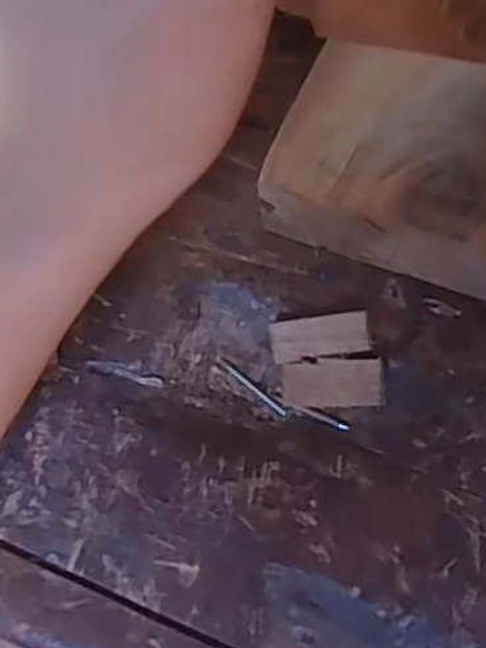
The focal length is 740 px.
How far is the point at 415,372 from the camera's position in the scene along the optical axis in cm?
24.9

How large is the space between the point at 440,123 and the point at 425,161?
0.051ft

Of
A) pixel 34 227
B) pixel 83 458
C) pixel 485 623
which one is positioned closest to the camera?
pixel 34 227

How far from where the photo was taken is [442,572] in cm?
22.9

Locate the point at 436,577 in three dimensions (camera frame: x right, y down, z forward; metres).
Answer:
(0.057, 0.074, 0.229)

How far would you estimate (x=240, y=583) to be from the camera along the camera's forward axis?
0.764ft

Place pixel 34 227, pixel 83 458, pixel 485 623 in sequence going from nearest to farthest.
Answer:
1. pixel 34 227
2. pixel 485 623
3. pixel 83 458

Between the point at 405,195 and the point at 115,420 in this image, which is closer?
the point at 405,195

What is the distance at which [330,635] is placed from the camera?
230 mm

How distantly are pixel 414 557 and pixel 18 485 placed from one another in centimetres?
12.6

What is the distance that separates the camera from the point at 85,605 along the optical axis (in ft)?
0.765

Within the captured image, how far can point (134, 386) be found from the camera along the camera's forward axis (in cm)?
25.6

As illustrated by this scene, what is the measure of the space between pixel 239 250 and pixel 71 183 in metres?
0.120

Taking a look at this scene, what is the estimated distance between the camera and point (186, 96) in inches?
5.46

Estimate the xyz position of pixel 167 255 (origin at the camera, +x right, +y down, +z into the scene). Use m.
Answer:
(-0.028, -0.025, 0.268)

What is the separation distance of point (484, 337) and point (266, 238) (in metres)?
0.082

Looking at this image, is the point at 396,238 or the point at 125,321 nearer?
the point at 396,238

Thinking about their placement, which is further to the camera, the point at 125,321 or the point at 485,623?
the point at 125,321

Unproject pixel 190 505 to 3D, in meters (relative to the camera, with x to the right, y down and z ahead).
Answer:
(-0.016, 0.056, 0.240)

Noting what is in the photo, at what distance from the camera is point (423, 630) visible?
0.743ft

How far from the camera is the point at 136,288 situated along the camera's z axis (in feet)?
0.867

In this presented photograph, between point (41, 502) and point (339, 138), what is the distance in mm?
151

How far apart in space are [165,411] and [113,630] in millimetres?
65
